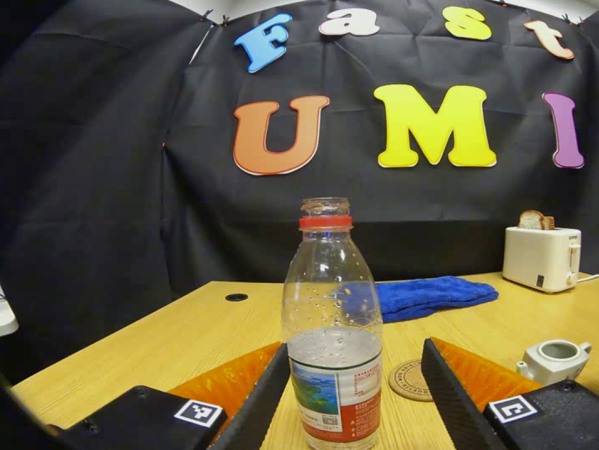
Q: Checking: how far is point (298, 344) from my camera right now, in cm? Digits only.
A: 13.2
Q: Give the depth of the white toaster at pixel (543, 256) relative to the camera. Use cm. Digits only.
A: 39.6
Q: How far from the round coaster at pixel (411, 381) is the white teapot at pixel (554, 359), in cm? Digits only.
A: 15.6
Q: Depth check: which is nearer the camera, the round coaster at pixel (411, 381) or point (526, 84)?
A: round coaster at pixel (411, 381)
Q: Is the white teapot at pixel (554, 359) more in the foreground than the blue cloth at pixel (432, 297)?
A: yes
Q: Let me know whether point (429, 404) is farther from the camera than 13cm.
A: yes
